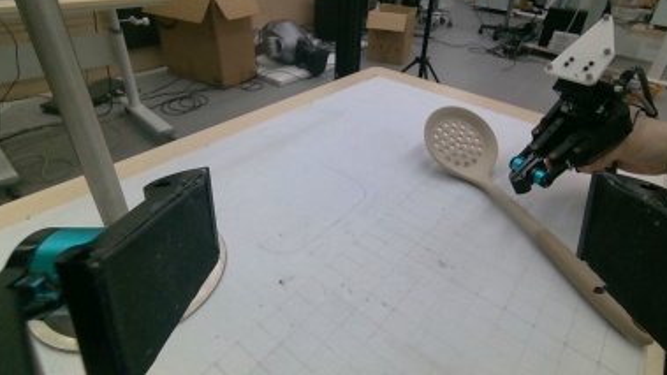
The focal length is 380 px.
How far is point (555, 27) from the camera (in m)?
3.27
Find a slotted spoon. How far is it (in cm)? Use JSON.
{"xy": [458, 134], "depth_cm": 50.7}
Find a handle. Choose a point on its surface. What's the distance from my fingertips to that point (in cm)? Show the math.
Where the fingertips would meet: at (391, 188), depth ≈ 11.4 cm
Handle: at (574, 270), depth ≈ 34.5 cm
Ahead = object depth - fingertip depth = 34.5 - 11.4 = 23.1 cm
Right of the fingertips ≈ 18.6 cm
Down from the fingertips ≈ 9.0 cm
Distance = √(ahead² + right² + down²) = √(23.1² + 18.6² + 9.0²) = 31.0 cm
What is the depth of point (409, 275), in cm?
34.2
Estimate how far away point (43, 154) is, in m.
1.59
